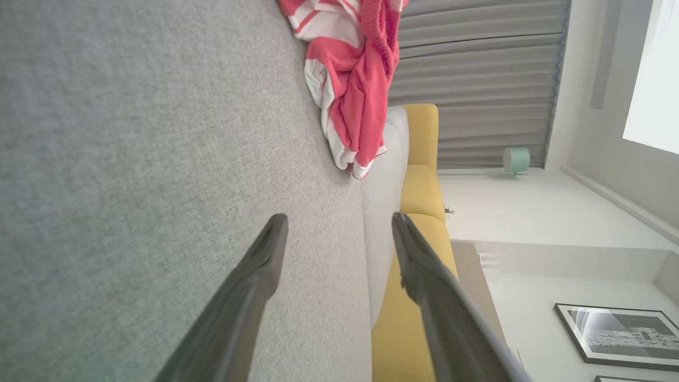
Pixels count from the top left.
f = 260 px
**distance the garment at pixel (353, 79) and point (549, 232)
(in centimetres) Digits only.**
240.2

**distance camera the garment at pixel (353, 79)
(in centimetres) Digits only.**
20.7

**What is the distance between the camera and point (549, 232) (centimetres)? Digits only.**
195.5

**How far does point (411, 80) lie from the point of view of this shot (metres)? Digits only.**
3.390

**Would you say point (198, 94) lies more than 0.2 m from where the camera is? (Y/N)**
N

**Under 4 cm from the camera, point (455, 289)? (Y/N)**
N

